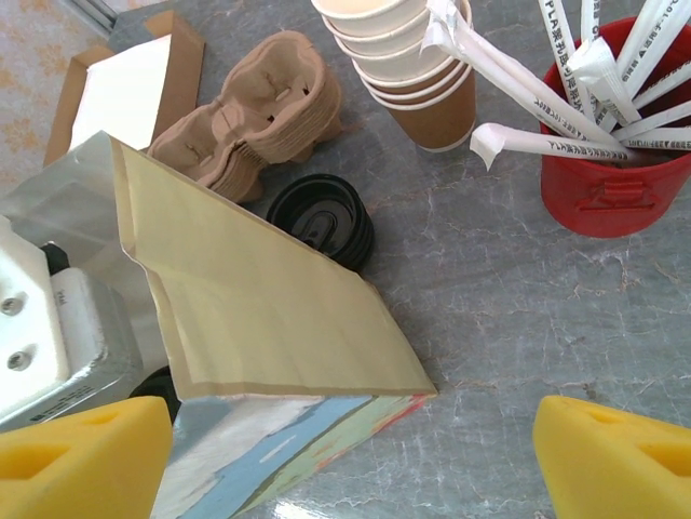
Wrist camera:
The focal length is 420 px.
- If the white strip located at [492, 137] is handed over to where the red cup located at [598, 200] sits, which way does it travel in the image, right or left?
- right
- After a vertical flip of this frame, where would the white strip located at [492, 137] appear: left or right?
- right
